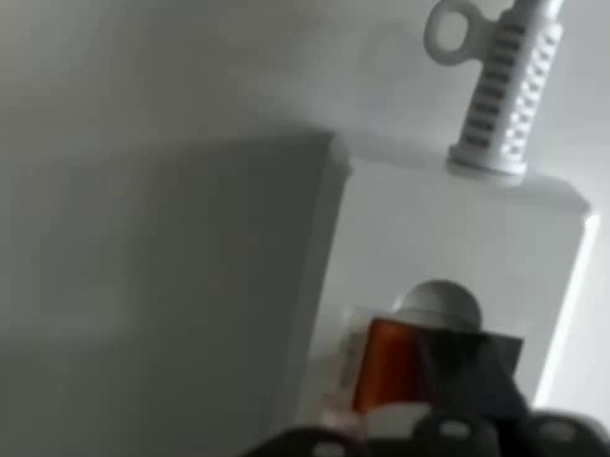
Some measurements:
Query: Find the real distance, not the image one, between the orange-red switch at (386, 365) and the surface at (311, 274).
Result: 2.2 cm.
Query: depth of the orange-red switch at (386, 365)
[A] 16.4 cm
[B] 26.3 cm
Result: [A]
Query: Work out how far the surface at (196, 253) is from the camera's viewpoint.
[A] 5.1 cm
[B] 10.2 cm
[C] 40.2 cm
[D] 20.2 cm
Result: [D]
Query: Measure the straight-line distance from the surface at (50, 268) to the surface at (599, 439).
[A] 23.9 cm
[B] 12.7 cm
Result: [B]
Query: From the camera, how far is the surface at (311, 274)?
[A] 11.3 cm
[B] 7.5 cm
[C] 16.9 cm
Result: [C]
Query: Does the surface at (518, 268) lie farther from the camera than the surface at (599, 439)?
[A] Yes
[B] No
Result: [A]
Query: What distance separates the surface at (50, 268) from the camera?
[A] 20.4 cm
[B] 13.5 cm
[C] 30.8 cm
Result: [A]
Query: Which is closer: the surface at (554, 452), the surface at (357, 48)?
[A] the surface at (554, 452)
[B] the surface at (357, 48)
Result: [A]
